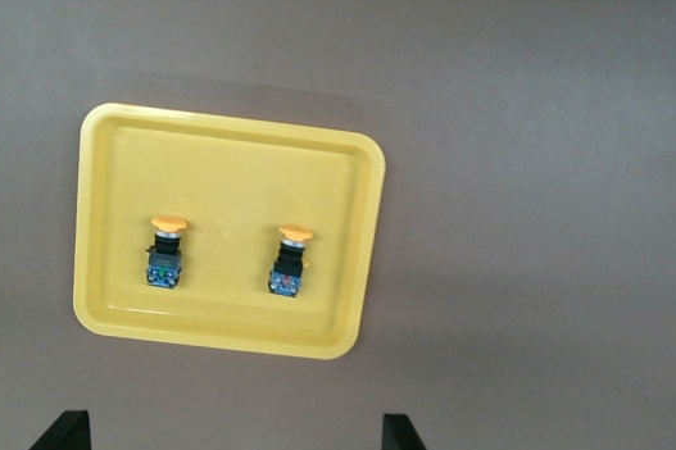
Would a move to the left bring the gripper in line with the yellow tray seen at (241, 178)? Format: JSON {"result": true}
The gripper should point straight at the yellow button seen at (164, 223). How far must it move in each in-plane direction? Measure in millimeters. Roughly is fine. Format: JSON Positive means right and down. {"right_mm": -108, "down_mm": -39}
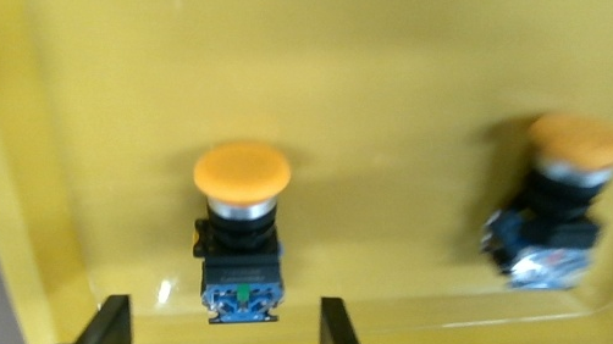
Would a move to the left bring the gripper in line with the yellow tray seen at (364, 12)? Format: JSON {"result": false}
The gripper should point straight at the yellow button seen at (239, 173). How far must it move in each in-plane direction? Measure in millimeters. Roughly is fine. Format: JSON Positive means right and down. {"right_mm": 3, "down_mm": -47}
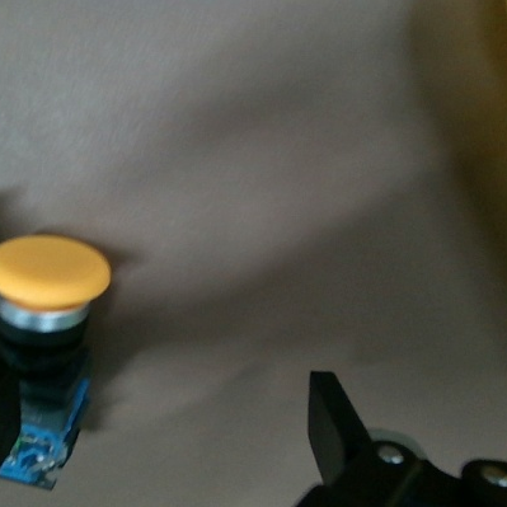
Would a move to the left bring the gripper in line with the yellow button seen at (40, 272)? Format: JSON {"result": true}
